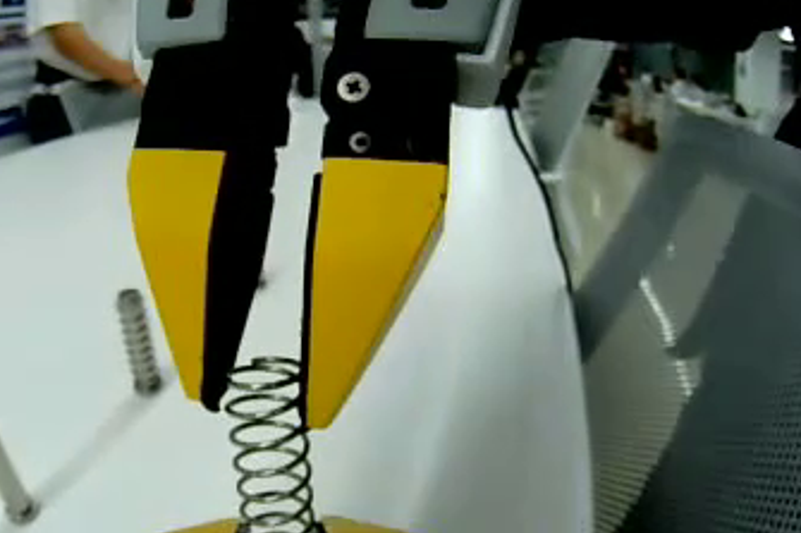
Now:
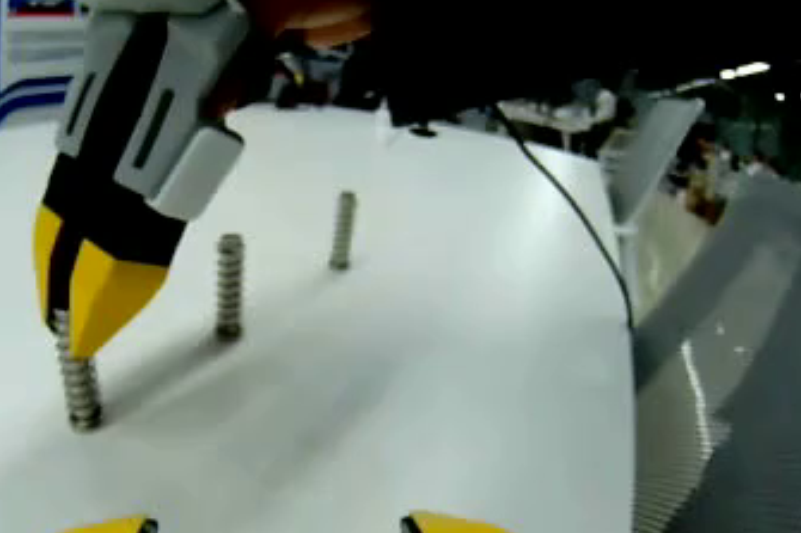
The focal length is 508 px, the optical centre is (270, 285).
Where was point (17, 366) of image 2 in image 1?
out of view
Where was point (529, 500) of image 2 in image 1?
[480, 516]
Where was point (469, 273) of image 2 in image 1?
hidden
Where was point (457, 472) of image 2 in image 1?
[400, 499]
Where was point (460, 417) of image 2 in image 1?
[397, 435]
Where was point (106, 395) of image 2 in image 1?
[37, 479]
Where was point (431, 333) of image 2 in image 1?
hidden
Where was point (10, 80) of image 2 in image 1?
out of view
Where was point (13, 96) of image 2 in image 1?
out of view
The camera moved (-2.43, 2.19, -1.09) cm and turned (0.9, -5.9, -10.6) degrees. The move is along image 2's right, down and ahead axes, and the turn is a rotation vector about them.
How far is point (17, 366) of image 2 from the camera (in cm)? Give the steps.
In image 1: out of view, so can't triangulate
Estimated depth ~ 23.7 cm
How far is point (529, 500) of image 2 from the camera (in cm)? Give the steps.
In image 1: (480, 516)
Lens distortion: too large to triangulate
Estimated depth ~ 17.7 cm
